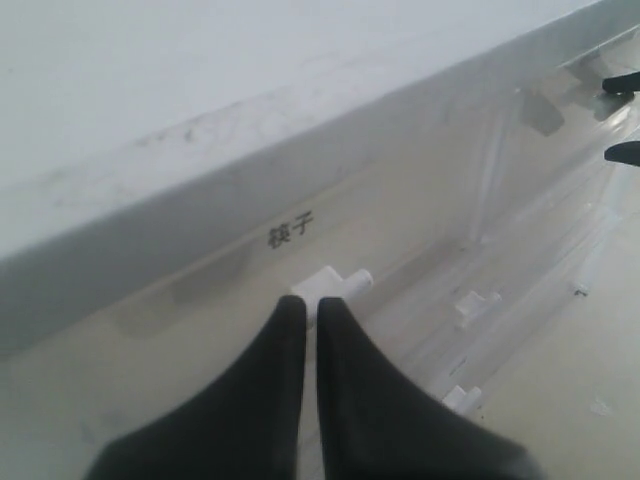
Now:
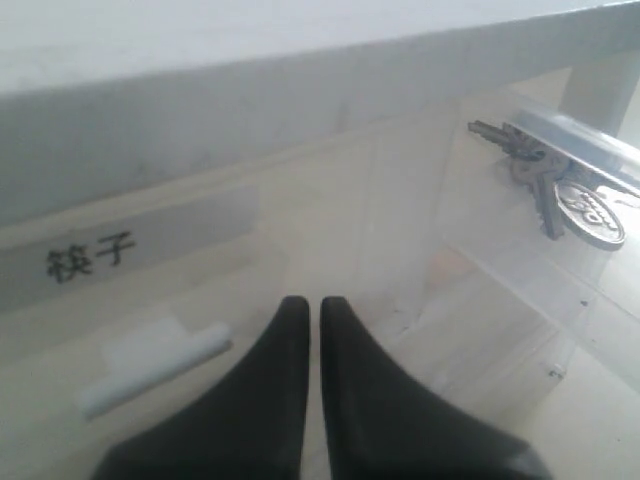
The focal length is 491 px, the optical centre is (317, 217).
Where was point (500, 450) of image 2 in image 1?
on the gripper
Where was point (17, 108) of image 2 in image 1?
[275, 148]
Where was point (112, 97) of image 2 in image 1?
[322, 134]
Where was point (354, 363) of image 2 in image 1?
on the gripper
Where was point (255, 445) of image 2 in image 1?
on the gripper
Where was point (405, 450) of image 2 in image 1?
on the gripper
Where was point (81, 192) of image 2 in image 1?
[300, 194]
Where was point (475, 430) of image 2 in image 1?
on the gripper
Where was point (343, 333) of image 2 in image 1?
on the gripper
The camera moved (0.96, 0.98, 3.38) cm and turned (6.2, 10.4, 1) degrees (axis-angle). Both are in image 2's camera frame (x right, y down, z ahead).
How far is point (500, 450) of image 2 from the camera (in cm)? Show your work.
Same point in image 1: it moves with the camera, so can't triangulate
Depth by eye ≈ 5.1 cm
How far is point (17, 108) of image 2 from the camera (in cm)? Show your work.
Same point in image 1: (275, 148)
Lens distortion: small
Corrected for the turn = (275, 148) rotated by (-6.2, -10.4, -1) degrees = (183, 202)
Parallax in x = 183 − 17 = 166 px
Pixels from centre = 183 − 317 = -134 px
Depth = (focal length × move right − pixels from centre × move ahead) / parallax = (491 × 0.96 − (-134) × 3.38) / 166 = (471.36 − (-452.92)) / 166 = 924.28 / 166 = 5.6 cm
